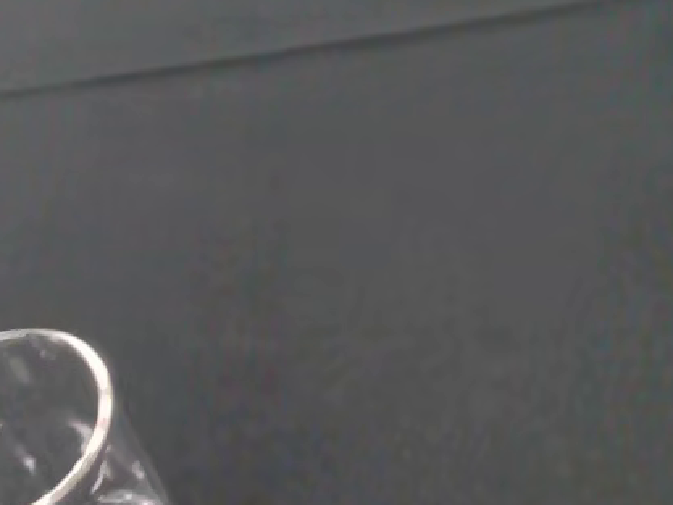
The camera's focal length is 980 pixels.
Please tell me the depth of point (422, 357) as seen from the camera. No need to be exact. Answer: About 379 millimeters.
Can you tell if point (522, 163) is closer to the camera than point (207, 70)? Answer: Yes.
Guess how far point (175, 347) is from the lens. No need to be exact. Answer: About 401 millimeters.
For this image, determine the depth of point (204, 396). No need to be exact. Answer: About 382 millimeters.
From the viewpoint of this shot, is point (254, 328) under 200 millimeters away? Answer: No.
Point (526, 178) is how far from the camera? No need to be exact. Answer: About 437 millimeters.
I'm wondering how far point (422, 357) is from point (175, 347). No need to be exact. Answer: About 102 millimeters.
